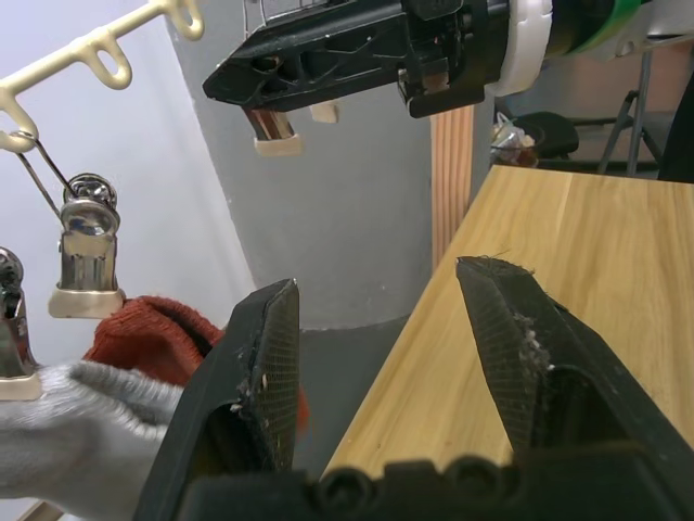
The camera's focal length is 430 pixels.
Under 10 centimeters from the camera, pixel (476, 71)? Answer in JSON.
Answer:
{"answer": false}
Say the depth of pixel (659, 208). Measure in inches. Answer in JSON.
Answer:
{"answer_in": 18.4}
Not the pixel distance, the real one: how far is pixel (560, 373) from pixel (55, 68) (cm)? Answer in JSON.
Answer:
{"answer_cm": 17.0}
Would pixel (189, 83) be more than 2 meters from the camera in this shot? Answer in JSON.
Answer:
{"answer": false}
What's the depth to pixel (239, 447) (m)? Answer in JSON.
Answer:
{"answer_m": 0.067}
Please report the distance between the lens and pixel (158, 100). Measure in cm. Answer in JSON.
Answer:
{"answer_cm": 92.5}
